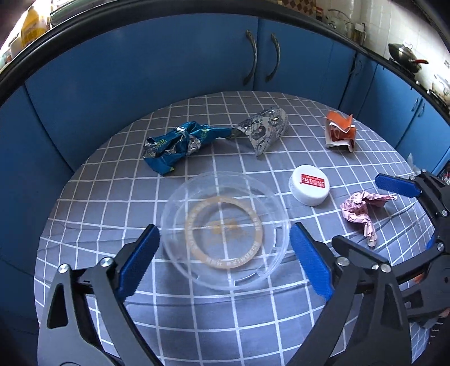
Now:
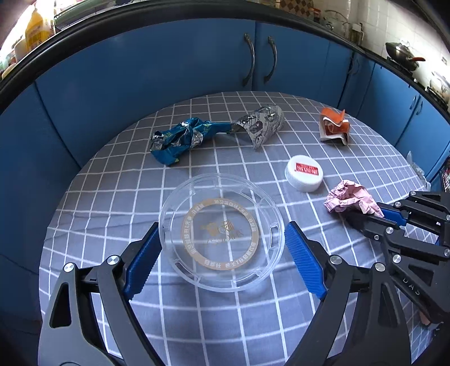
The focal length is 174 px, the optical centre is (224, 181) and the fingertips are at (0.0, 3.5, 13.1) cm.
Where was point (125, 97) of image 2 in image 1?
[118, 98]
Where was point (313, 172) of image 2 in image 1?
[319, 184]
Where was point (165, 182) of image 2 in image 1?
[159, 193]
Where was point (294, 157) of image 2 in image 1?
[300, 168]
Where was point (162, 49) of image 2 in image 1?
[158, 45]
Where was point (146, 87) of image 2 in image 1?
[141, 87]
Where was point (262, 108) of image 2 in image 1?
[265, 111]
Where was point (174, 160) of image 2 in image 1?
[169, 168]
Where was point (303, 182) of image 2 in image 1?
[308, 196]
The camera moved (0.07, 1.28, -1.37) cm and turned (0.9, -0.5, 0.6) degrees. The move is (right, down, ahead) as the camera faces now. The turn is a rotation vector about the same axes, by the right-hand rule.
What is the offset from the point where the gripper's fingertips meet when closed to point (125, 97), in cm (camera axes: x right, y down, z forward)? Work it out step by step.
Same point in image 1: (118, 98)
Lens distortion: too large to triangulate
Estimated depth ≈ 19.6 cm
Right of the camera ≈ -14.0 cm
Down from the camera ≈ -11.8 cm
From the fingertips = (right, down, depth) - fingertips = (-14.0, -11.8, 19.6) - (0.0, 3.5, 13.1) = (-14.0, -15.3, 6.5) cm
If I closed now, would that point be between the fingertips? no
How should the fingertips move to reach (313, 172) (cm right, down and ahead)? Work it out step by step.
Same point in image 1: (319, 184)
Lens distortion: too large to triangulate
Estimated depth ≈ 15.1 cm
Right of the camera ≈ 8.6 cm
Down from the camera ≈ -0.9 cm
From the fingertips = (right, down, depth) - fingertips = (8.6, -0.9, 15.1) - (0.0, 3.5, 13.1) = (8.6, -4.4, 2.0) cm
If I closed now, would that point be between the fingertips? no
